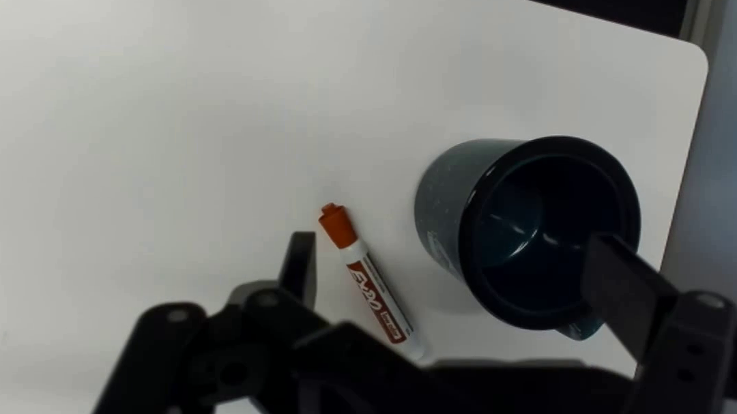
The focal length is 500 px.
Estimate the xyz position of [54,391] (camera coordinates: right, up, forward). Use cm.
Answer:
(-19.4, -11.4, 30.7)

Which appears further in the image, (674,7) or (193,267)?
(674,7)

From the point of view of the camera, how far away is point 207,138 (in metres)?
0.302

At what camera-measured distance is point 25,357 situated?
0.300 m

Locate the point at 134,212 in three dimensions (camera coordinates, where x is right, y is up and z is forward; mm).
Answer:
(-142, -3, 300)

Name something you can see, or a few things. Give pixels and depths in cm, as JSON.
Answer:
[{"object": "cup", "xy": [445, 200], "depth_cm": 27.9}, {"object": "marker", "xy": [379, 291], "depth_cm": 32.6}, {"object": "white tabletop", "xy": [665, 60], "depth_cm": 36.2}]

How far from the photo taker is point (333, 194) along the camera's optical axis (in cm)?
32.4

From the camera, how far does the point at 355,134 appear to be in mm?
321

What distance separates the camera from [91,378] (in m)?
0.310

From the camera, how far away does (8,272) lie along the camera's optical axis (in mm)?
290

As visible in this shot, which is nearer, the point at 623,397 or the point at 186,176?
the point at 623,397

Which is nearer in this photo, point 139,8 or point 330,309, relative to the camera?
point 139,8

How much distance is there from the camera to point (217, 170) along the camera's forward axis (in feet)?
1.005

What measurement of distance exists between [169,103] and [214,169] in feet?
0.154

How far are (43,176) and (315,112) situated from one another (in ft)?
0.538

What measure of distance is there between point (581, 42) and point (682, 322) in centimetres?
28.9

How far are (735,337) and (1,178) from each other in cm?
33.9

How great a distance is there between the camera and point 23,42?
0.272 metres
